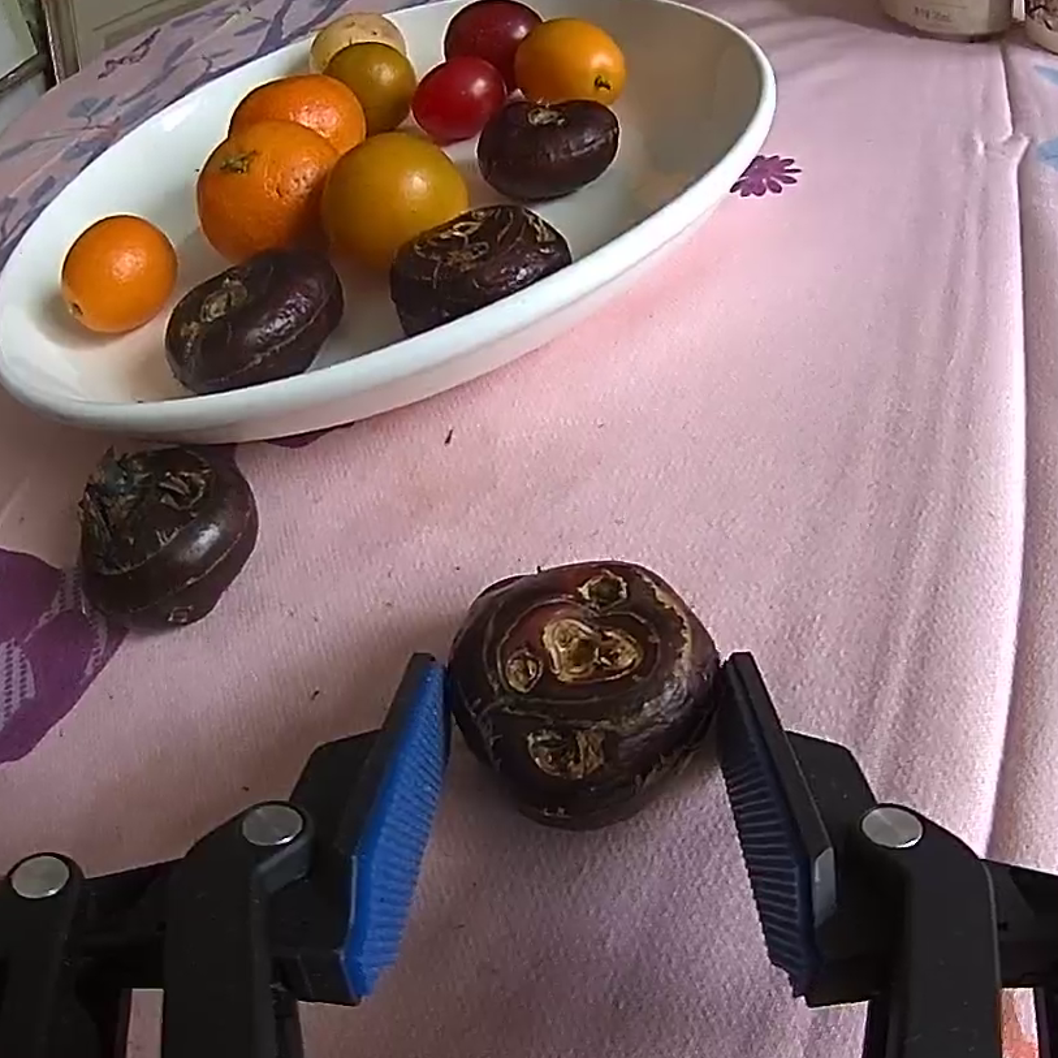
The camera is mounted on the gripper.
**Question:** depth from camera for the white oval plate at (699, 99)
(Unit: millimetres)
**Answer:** 230

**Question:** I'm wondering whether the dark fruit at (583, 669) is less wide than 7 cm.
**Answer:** yes

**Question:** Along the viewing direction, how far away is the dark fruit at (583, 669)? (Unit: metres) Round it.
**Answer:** 0.11

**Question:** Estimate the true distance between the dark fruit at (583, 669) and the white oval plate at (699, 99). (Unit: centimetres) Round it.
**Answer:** 19

